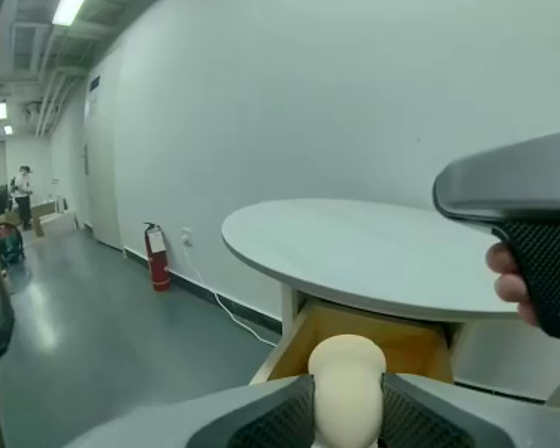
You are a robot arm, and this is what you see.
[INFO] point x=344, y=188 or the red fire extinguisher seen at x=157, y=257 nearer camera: Point x=344, y=188.
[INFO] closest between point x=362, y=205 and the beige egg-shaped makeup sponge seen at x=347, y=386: The beige egg-shaped makeup sponge seen at x=347, y=386.
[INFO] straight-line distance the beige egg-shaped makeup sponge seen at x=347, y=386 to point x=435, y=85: 81.8 cm.
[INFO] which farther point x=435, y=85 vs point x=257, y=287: Point x=257, y=287.
